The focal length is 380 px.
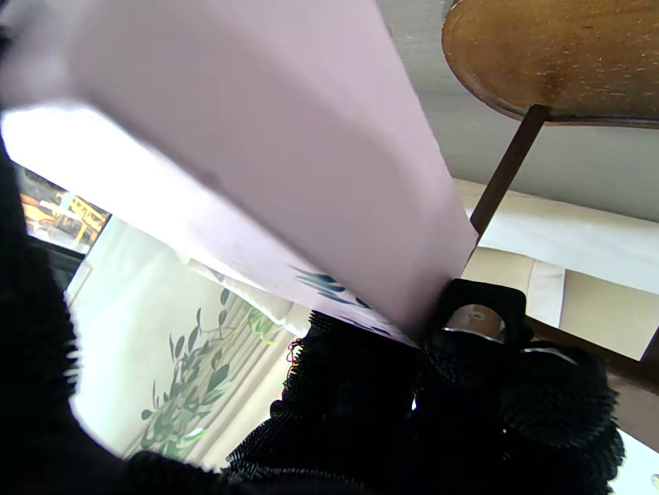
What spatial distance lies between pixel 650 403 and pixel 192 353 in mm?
698

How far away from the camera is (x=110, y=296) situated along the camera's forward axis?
92.9 centimetres

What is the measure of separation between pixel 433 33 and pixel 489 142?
159mm

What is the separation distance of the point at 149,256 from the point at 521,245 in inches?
31.66

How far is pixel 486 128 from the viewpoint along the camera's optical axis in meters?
0.40

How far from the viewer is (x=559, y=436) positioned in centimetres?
7.4

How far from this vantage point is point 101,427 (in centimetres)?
77.9

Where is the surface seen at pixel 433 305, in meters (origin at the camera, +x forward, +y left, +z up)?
(0.111, -0.031, -0.018)

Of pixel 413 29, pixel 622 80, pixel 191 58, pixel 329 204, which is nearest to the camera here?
pixel 191 58

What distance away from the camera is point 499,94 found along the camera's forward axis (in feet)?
0.96

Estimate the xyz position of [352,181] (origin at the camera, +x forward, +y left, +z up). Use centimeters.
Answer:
(7.4, -0.5, 1.3)

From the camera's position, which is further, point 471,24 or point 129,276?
point 129,276

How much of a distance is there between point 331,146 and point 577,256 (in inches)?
15.93

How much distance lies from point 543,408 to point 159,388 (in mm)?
791

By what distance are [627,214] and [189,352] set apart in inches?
28.06

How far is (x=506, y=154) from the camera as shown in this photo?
0.28 metres

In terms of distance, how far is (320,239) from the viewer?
0.07 metres

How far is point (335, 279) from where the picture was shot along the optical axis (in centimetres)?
7.9

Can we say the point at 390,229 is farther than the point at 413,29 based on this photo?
No

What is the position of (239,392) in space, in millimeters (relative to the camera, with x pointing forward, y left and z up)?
(621, 148, -241)

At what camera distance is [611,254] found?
0.36m

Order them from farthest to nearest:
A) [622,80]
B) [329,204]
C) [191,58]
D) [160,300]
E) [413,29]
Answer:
1. [160,300]
2. [413,29]
3. [622,80]
4. [329,204]
5. [191,58]
